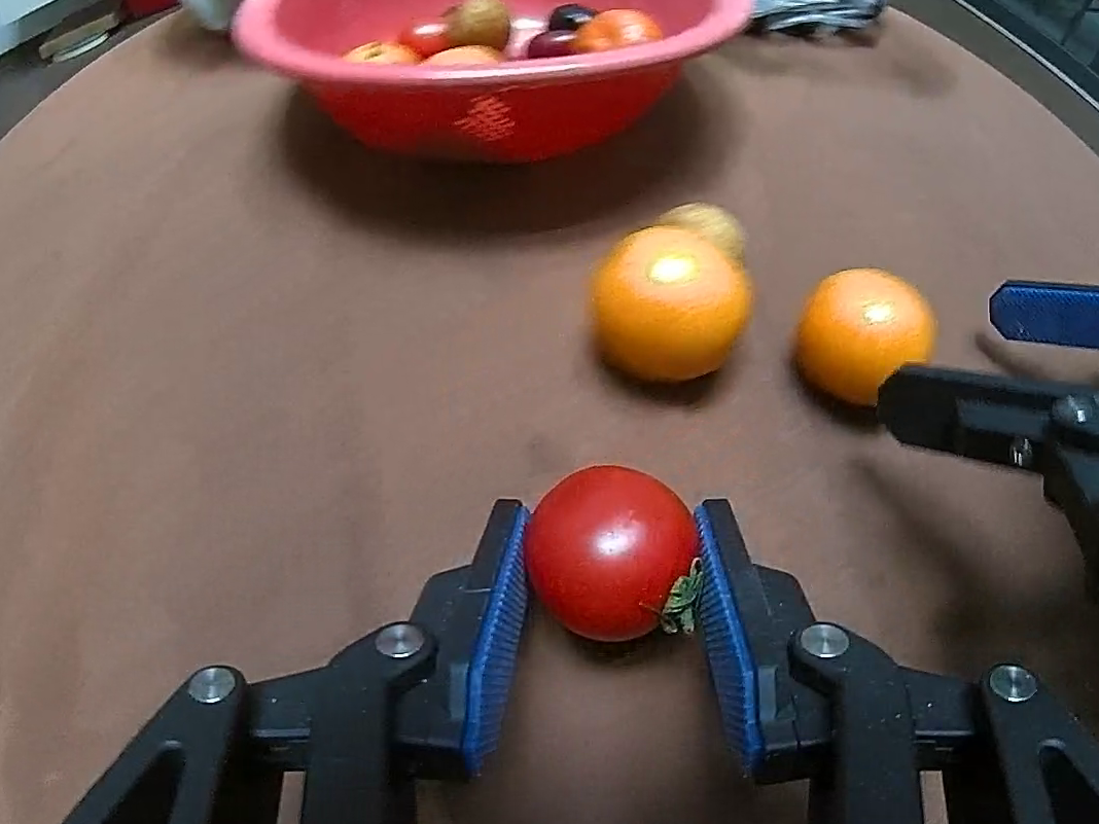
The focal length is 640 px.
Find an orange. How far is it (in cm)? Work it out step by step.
Position in the image: (667, 296)
Endpoints: (626, 373), (705, 238)
Size in the image = sqrt((705 - 626)^2 + (373 - 238)^2) = 156 px
Actual size ≈ 3.8 cm
Depth = focal length * actual size / size in the image = 640 * 3.8 / 156 = 15.6 cm
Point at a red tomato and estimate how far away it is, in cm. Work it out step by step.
Position in the image: (609, 542)
Endpoints: (525, 553), (698, 553)
Size in the image = 698 - 525 = 173 px
Actual size ≈ 3.0 cm
Depth = focal length * actual size / size in the image = 640 * 3.0 / 173 = 11.1 cm
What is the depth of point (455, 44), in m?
0.23
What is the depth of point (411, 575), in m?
0.13
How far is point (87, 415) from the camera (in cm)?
14.2
